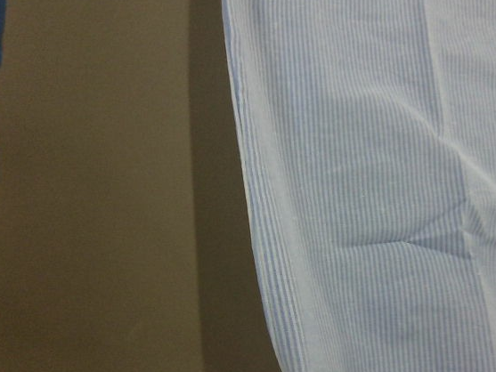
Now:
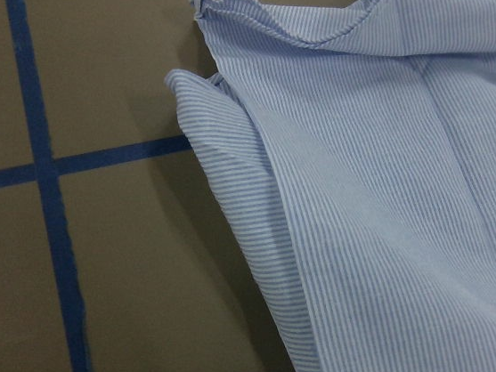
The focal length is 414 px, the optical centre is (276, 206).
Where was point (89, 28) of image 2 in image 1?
out of view
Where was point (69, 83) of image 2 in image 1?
out of view
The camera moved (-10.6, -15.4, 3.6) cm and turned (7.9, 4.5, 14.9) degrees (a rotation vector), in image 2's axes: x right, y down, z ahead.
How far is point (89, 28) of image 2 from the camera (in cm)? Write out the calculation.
Same point in image 1: out of view, so can't triangulate
Estimated depth: about 24.5 cm
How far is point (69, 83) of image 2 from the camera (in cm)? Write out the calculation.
Same point in image 1: out of view, so can't triangulate
Estimated depth: about 22.9 cm
